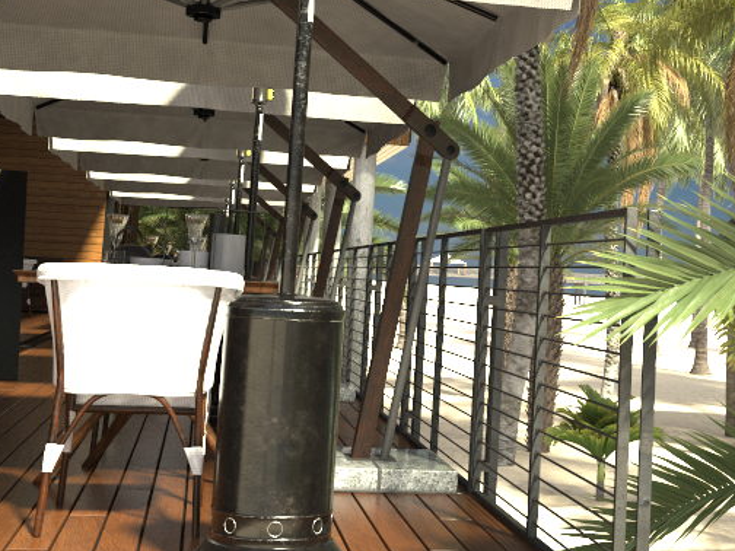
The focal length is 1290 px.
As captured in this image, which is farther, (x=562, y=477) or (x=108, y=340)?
(x=562, y=477)

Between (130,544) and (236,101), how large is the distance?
382 centimetres

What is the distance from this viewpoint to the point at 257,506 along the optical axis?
10.9 feet

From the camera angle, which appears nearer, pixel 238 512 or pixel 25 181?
pixel 238 512

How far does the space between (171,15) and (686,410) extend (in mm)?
25353

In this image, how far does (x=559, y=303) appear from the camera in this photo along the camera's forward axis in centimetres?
2013

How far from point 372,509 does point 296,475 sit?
125 cm

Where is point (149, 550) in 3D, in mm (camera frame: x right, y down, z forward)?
(-597, 756, 3777)

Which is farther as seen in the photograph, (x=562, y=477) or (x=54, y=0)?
(x=562, y=477)

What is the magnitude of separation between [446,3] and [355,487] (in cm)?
200

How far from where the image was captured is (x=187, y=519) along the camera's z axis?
4241mm

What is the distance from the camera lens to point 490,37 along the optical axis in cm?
542

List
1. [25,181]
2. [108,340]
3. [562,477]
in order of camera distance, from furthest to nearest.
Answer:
[562,477] > [25,181] > [108,340]

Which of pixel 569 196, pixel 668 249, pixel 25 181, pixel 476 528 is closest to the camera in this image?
pixel 668 249

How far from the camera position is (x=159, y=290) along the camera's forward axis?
12.8 ft

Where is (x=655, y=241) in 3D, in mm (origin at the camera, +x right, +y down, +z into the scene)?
(720, -83, 3194)

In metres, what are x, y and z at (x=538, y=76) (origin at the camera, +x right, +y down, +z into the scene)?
(2.47, -2.88, 18.46)

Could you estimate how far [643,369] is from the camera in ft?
10.5

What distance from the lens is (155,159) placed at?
12895 millimetres

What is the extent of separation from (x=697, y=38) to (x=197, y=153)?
14.3 meters

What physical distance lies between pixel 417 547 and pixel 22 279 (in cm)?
162

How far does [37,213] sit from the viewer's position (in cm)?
2058

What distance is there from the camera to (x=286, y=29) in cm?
611
